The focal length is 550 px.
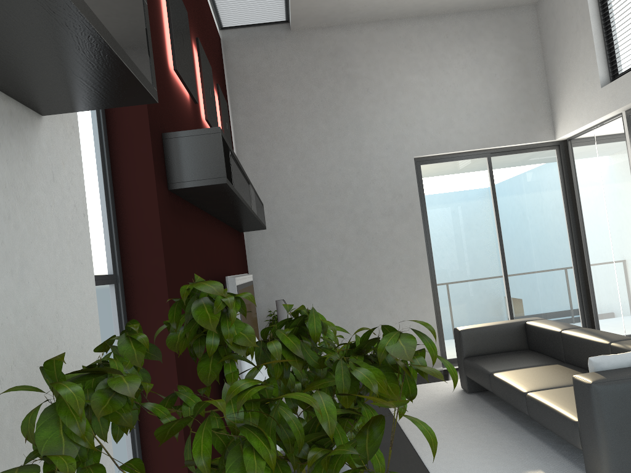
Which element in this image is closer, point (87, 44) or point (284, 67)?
point (87, 44)

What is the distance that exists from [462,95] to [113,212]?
5551 millimetres

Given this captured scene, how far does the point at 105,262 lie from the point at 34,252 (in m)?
1.12

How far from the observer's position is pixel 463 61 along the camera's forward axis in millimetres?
7036

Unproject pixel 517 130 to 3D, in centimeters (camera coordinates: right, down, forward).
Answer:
(259, -136, 701)

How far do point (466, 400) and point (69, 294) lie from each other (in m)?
4.61

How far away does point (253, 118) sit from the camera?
6907 millimetres

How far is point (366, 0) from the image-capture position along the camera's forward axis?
6.42 meters

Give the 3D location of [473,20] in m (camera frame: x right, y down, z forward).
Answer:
(2.04, -2.80, 7.07)

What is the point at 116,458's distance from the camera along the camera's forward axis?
224 cm

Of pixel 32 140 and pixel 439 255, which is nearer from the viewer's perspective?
pixel 32 140

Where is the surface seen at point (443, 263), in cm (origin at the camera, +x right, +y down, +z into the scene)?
(164, 34, 699)

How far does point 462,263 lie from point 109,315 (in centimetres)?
540

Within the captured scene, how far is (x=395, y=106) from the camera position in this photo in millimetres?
6975

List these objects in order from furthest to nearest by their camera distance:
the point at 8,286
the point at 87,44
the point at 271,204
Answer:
the point at 271,204 > the point at 8,286 > the point at 87,44

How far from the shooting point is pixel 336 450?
574 millimetres

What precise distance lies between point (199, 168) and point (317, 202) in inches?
161

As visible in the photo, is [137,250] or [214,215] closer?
[137,250]

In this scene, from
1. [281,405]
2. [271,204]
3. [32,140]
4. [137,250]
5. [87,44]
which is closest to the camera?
[281,405]

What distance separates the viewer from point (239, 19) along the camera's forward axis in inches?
266

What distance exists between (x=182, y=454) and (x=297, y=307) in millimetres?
4293

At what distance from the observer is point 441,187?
23.1ft

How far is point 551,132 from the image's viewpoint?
23.0 ft
